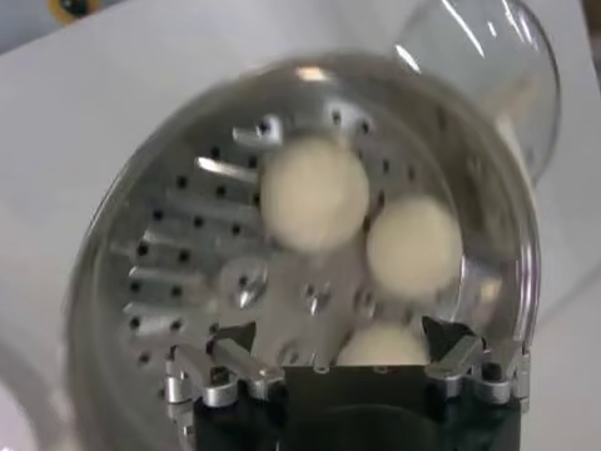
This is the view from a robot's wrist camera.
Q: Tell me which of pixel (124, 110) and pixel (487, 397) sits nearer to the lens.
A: pixel (487, 397)
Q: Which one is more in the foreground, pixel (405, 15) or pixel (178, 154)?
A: pixel (178, 154)
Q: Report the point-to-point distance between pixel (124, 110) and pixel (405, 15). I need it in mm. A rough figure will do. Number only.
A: 324
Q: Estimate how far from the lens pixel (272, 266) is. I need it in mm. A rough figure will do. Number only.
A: 285
